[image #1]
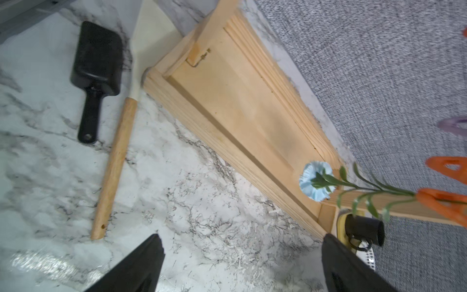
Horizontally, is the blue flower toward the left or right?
right
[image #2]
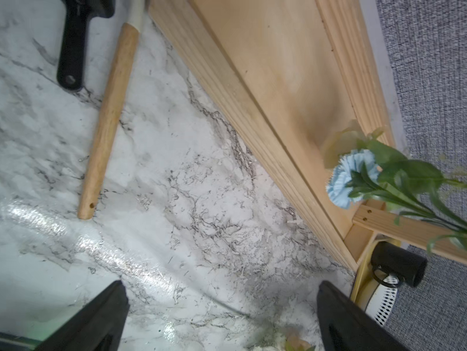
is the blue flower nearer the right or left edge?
right
